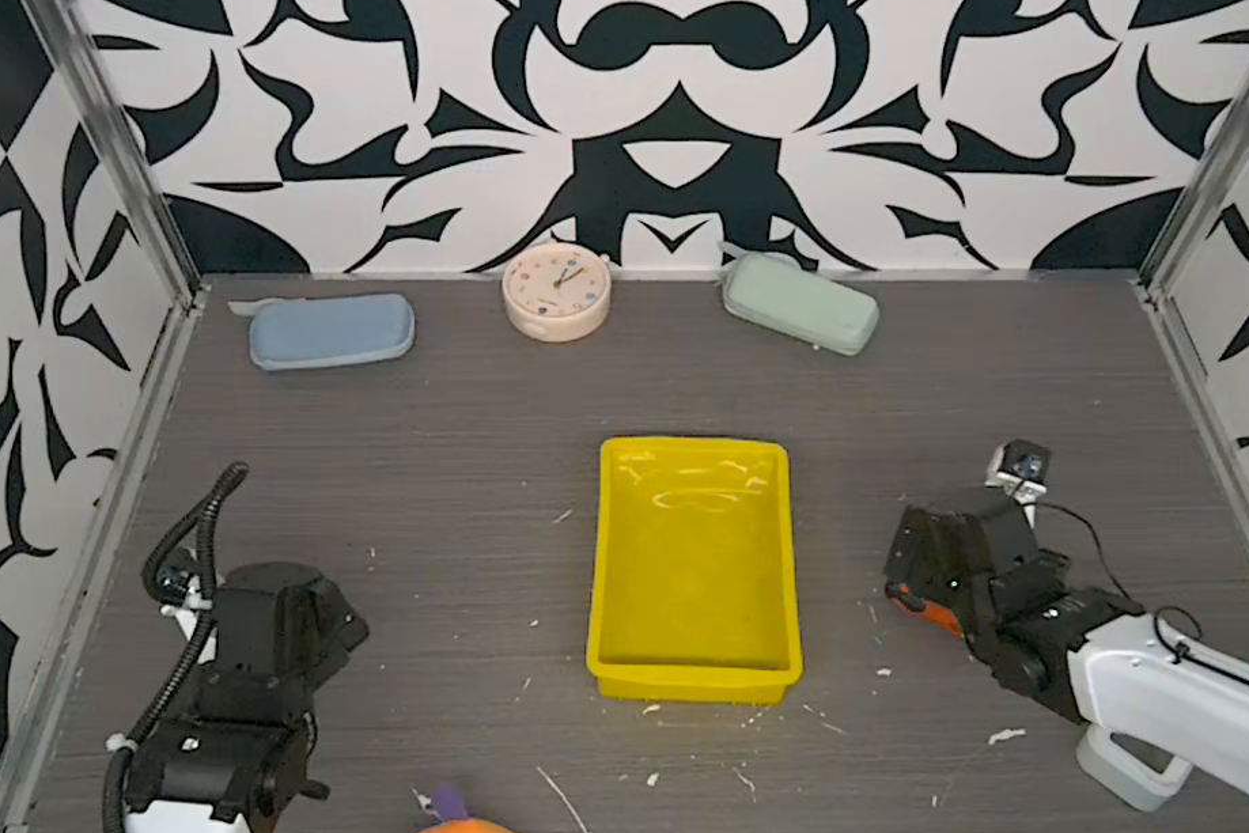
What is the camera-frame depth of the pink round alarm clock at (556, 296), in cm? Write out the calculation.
Real size ~ 13.1 cm
Opposite edges: (499, 296), (613, 296)
Apparent size = 613 - 499 = 114 px
Focal length ~ 1030 px
Depth = focal length * real size / apparent size = 1030 * 13.1 / 114 = 118.4 cm
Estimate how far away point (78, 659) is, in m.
0.957
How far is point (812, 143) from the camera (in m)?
1.143
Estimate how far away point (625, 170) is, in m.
1.167
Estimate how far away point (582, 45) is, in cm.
105.4
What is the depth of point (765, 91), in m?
1.094
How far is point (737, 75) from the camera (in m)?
1.078
